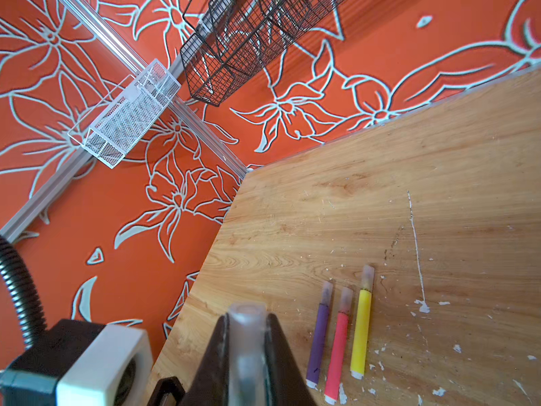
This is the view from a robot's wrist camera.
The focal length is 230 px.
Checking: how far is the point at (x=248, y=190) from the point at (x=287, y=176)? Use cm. 16.7
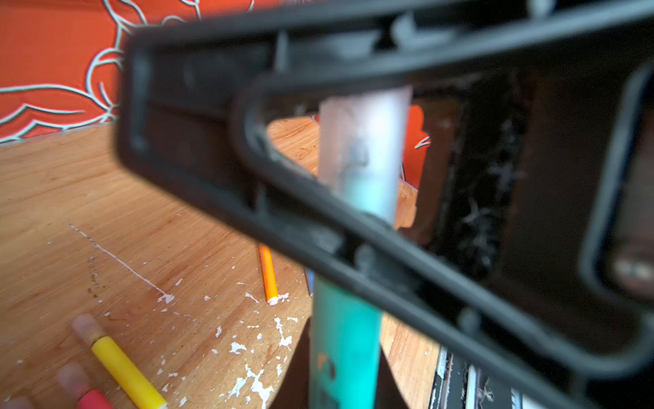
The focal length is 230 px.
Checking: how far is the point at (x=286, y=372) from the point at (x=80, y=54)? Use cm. 60.2
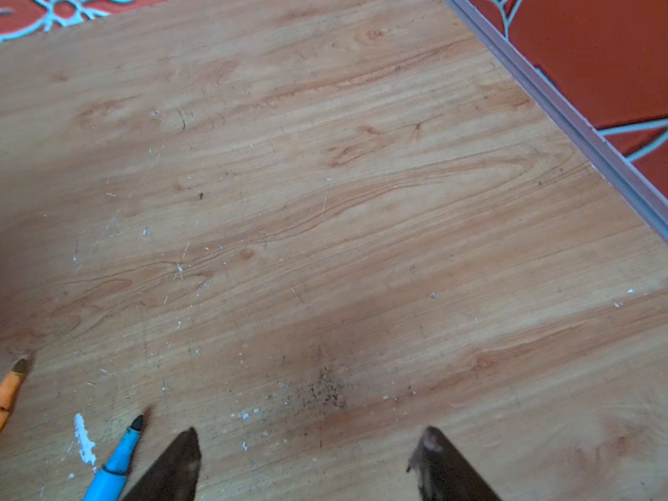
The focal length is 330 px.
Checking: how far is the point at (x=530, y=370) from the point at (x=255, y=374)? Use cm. 15.7
